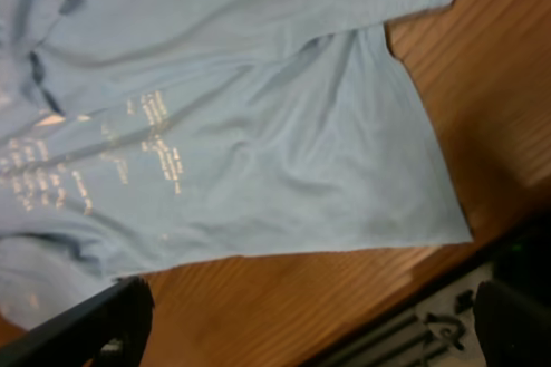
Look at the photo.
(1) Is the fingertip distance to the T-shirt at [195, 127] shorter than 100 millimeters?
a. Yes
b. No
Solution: b
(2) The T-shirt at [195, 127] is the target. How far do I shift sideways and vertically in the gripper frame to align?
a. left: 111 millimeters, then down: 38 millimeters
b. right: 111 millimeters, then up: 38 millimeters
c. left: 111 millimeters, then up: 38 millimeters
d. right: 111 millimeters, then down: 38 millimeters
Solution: a
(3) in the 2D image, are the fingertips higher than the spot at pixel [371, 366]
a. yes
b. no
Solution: a
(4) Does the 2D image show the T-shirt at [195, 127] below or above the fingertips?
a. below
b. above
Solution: b
